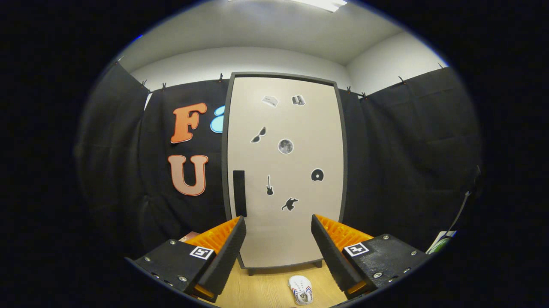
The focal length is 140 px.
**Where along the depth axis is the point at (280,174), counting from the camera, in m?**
approx. 0.373 m

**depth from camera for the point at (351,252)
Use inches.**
approx. 2.4 in

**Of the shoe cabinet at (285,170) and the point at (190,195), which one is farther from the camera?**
the point at (190,195)

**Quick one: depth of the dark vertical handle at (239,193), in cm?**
approx. 33.3 cm

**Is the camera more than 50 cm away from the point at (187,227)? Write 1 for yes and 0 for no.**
1

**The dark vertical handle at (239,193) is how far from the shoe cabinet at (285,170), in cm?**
approx. 13.9 cm

